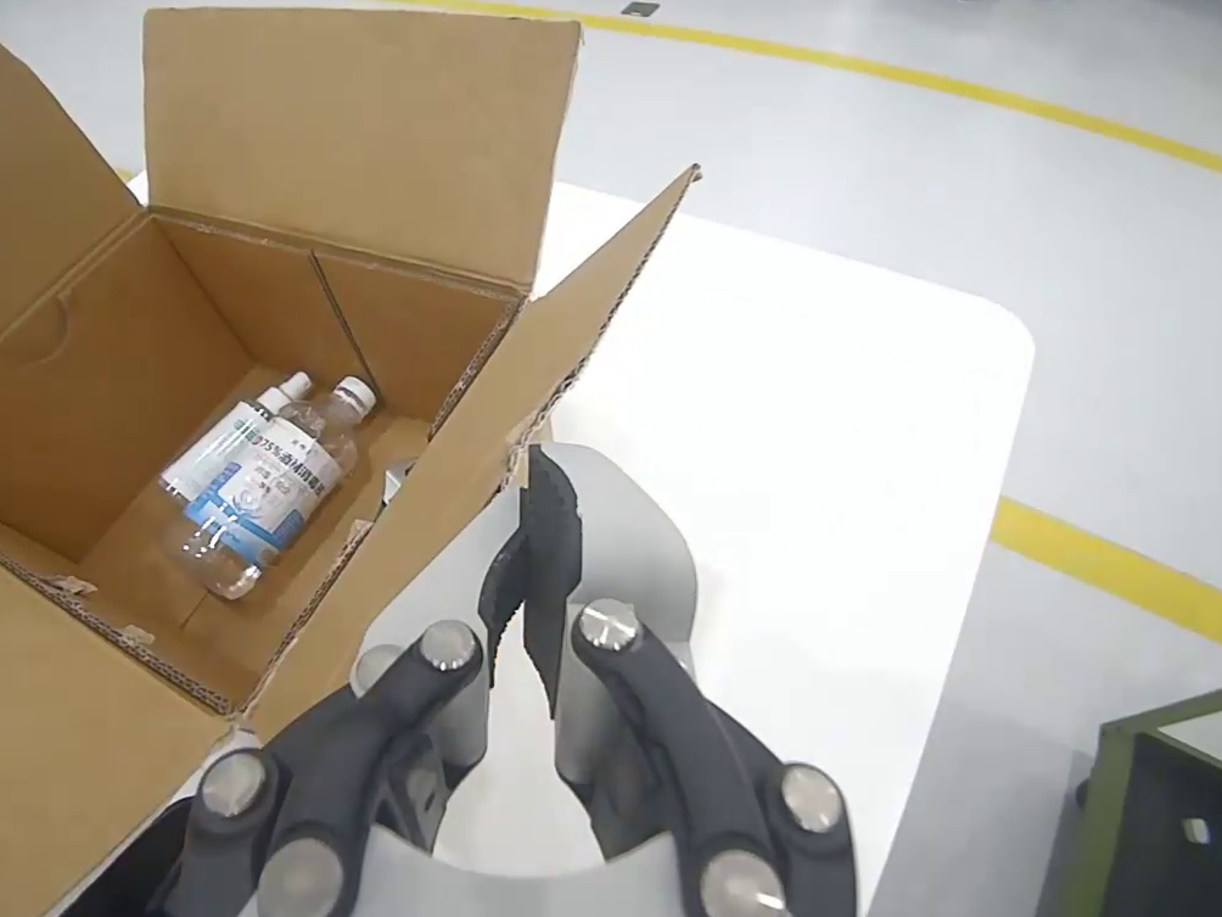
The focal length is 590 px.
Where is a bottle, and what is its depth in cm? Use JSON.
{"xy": [293, 457], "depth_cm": 39.0}
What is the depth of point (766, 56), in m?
1.860
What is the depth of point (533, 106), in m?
0.270
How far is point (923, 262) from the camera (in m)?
1.350
